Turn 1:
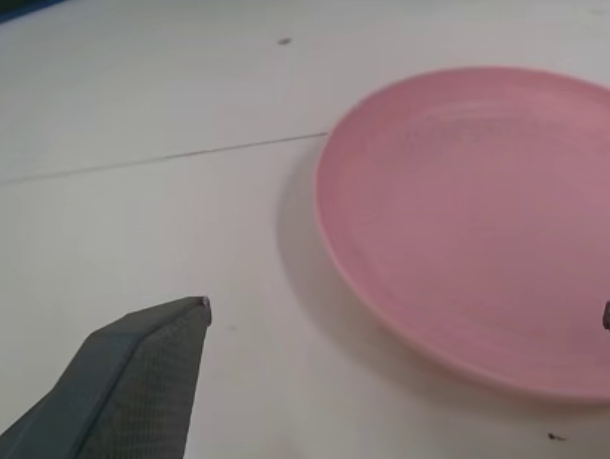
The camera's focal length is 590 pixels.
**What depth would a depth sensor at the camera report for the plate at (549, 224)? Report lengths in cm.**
approximately 26.9 centimeters

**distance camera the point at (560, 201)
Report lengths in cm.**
approximately 27.9 centimeters

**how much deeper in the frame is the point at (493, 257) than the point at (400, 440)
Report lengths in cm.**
approximately 5.3 centimeters

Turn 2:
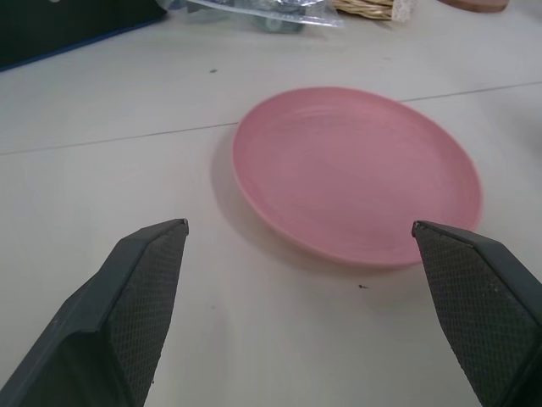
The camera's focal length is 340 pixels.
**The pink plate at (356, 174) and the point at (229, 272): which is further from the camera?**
the pink plate at (356, 174)

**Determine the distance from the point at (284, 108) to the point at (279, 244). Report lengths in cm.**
approximately 15.3 centimeters

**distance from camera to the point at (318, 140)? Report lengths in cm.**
approximately 31.1 centimeters

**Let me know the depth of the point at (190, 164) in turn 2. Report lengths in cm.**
approximately 28.3 centimeters

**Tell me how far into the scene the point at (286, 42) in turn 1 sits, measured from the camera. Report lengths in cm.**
approximately 40.2 centimeters

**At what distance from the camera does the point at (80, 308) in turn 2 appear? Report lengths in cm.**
approximately 6.0 centimeters

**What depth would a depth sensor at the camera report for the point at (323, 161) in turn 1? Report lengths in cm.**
approximately 27.1 centimeters

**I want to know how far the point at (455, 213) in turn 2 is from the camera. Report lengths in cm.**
approximately 25.9 centimeters

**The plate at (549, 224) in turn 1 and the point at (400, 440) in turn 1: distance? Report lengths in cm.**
approximately 13.2 centimeters

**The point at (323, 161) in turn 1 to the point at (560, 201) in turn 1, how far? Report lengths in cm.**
approximately 11.8 centimeters

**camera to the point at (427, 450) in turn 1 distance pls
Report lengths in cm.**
approximately 19.7 centimeters

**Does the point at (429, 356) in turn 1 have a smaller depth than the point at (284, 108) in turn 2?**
yep

